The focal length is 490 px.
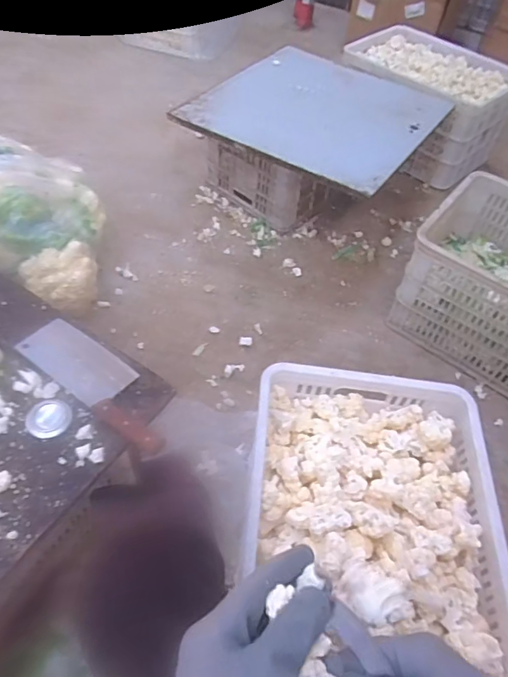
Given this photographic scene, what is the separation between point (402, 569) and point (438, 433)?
0.24 m

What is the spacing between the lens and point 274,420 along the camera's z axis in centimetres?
80.6

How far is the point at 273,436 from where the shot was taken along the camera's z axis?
0.80 metres

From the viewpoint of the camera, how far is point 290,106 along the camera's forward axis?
1.48 meters

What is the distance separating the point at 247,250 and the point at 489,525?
97.7 cm

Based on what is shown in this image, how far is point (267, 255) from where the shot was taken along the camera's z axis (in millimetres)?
1425

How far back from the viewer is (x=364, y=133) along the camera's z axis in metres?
1.41

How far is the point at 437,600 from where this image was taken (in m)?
0.62

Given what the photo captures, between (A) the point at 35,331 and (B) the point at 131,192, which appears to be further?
(B) the point at 131,192

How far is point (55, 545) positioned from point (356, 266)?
1058 millimetres

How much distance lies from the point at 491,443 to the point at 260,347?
58.0cm

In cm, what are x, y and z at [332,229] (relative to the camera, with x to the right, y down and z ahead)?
(24.7, -34.3, 152.6)

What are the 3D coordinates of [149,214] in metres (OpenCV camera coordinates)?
(-0.320, -0.380, 1.495)

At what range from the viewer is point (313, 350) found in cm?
121.6

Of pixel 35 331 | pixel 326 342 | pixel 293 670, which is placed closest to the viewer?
pixel 293 670

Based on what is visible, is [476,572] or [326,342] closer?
[476,572]

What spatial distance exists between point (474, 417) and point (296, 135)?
951mm

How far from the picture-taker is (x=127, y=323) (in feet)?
4.03

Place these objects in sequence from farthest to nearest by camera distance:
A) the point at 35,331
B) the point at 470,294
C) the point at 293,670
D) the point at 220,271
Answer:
1. the point at 220,271
2. the point at 470,294
3. the point at 35,331
4. the point at 293,670

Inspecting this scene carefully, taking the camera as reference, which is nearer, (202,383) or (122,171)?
(202,383)

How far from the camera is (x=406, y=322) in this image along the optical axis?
124.3 cm

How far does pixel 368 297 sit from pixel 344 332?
0.16 meters

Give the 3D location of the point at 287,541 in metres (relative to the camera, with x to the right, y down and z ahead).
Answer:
(0.047, 0.279, 0.670)
